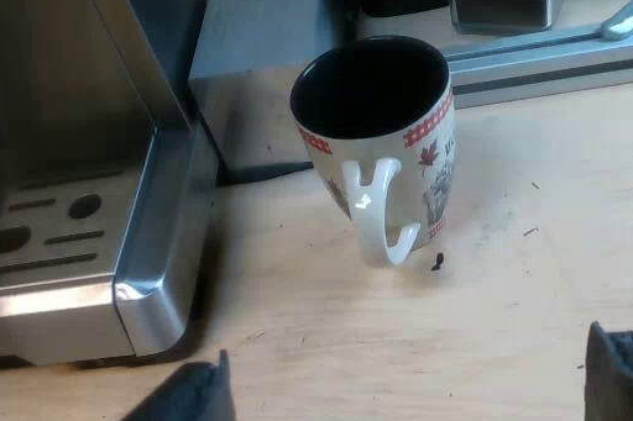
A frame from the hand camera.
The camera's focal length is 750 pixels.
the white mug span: 11.3 centimetres.
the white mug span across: 7.3 centimetres.
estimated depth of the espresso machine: 44.7 centimetres.
